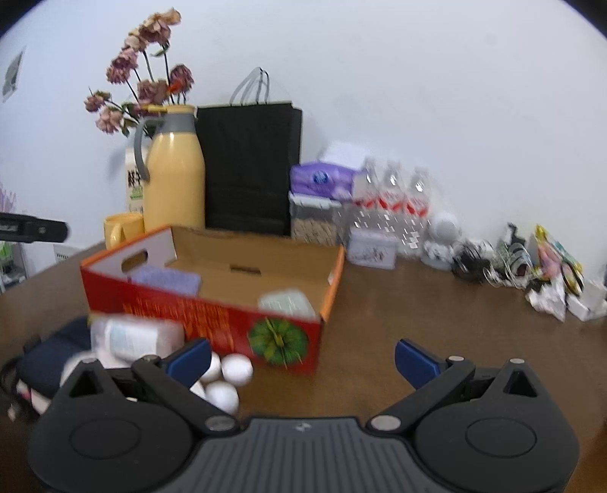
> Depth reading at the pale green pack at 286,302 (centimetres)? Round it. Just the number.
30
> between the white wrapped pack at 133,339 and the spot at 495,386 which is further from camera
white wrapped pack at 133,339
> Give me the depth of the lilac cloth at 167,280. Use centimetres. Round it. Just the number.
40
> distance from camera to the spot at 468,129 (centimetres)? Round it. Just the number.
54
> Is the spot at 166,394 more in the foreground than the spot at 233,272?
Yes
